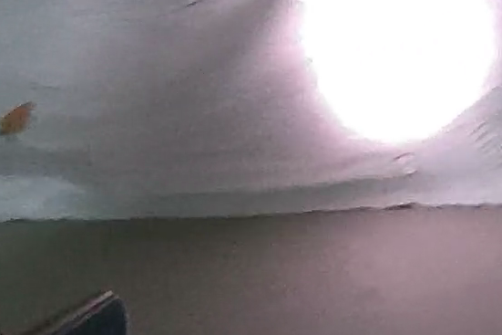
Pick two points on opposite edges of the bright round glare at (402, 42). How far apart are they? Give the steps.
Actual span ~ 19.1 cm
Opposite edges: (303, 42), (495, 42)
Span in the image = 495 - 303 = 192 px
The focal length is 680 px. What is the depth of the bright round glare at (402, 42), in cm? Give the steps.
Distance = focal length * actual span / span in the image = 680 * 19.1 / 192 = 67.6 cm
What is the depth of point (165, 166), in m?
0.738
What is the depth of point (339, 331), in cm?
56.0
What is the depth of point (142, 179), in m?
0.749
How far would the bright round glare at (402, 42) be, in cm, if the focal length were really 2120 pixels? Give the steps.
Distance = focal length * actual span / span in the image = 2120 * 19.1 / 192 = 210.9 cm
